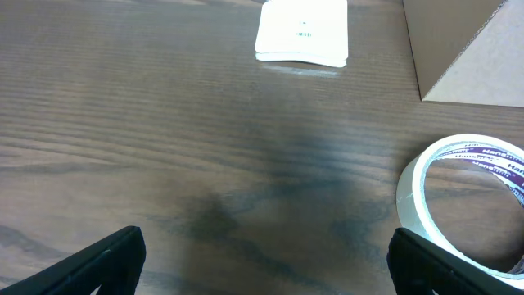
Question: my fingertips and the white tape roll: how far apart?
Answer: Something like 16.8 centimetres.

